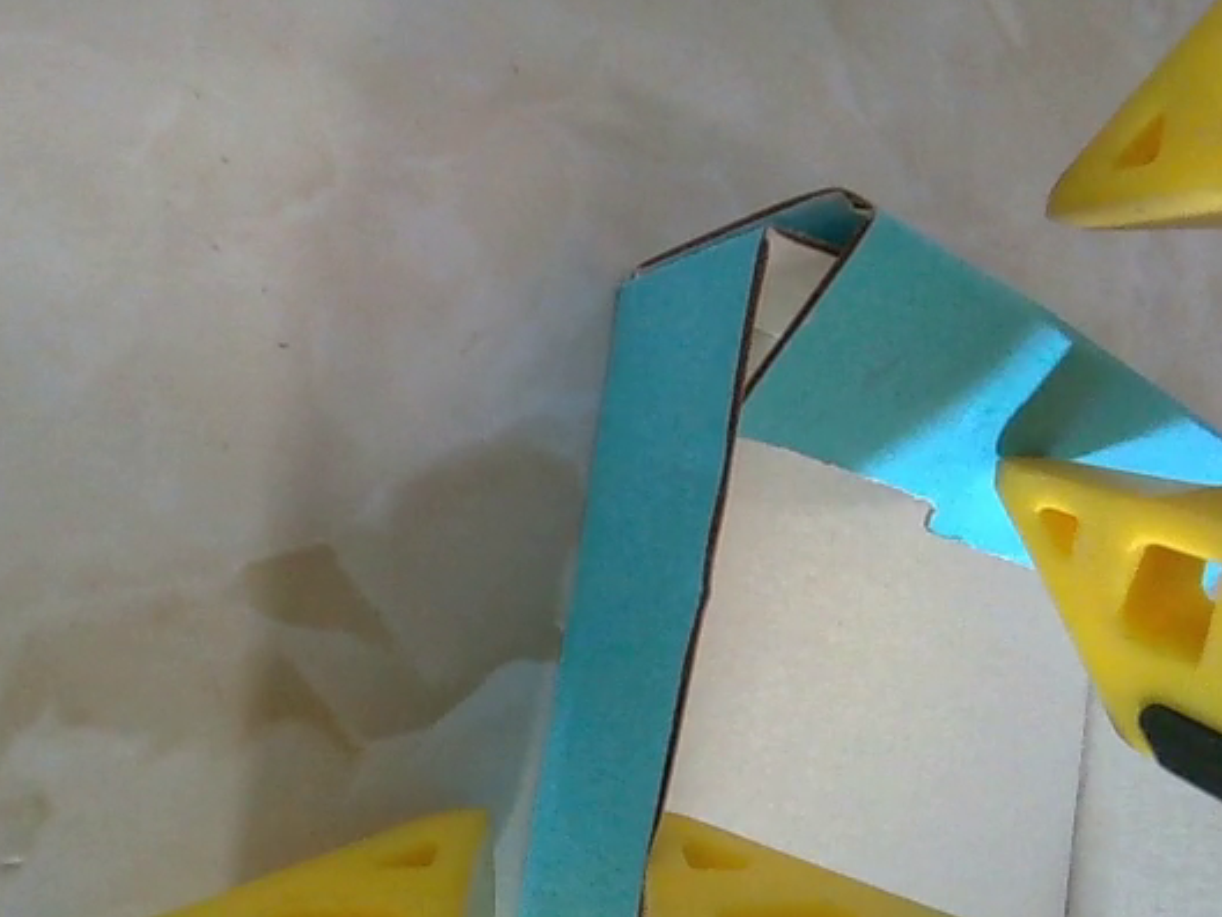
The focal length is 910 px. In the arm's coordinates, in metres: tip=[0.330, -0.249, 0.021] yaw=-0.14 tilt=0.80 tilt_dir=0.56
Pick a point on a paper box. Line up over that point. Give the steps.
Paper box: pixel (873, 728)
Spot straight below the gripper: (552, 856)
Error right in the picture ≈ 0.065 m
Error up in the picture ≈ 0.005 m
Picture right, in the arm's axes = (cos(yaw), sin(yaw)) = (cos(-0.14), sin(-0.14)) = (0.990, -0.140)
Picture up, in the arm's axes = (-sin(yaw), cos(yaw)) = (0.140, 0.990)
Move = error right × picture right + error up × picture up = 0.065 × (0.990, -0.140) + 0.005 × (0.140, 0.990) = (0.065, -0.004) m
New position = tip + move = (0.330, -0.249) + (0.065, -0.004) = (0.395, -0.253) m
Distance to move = √(0.065² + (-0.004)²) = 0.065 m
Already lined up (within 0.02 m)? 0.065 ≥ 0.02, so no
